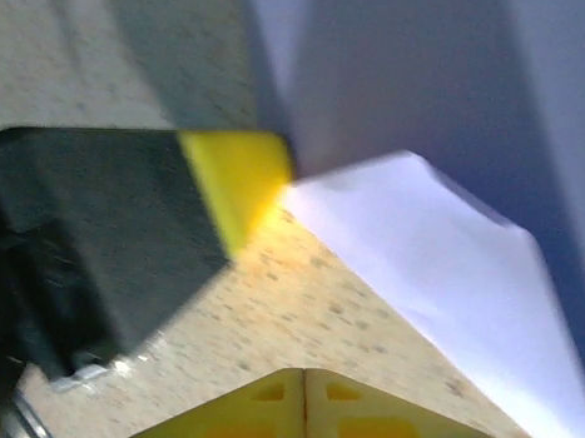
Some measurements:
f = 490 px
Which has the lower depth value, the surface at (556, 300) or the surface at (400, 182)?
the surface at (556, 300)
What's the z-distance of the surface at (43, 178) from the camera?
0.11 m
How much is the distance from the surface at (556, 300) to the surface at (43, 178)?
0.12 m
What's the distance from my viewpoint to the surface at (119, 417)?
0.24 m
